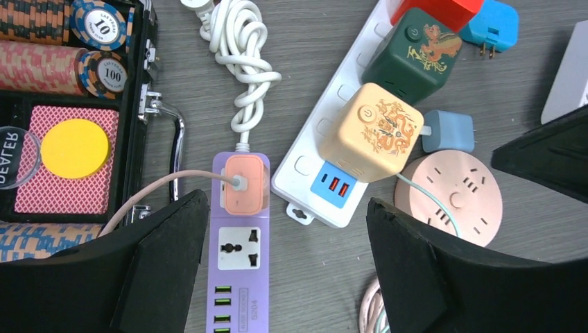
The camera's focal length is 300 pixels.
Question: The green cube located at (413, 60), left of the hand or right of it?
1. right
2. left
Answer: 1.

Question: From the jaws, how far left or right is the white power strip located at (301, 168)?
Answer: 1.0 cm to the right

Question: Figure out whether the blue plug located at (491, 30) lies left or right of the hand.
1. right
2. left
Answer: 1.

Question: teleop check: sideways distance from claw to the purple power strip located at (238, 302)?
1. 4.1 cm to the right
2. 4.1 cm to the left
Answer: 2.

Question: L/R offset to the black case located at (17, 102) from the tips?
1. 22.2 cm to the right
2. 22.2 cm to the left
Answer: 2.

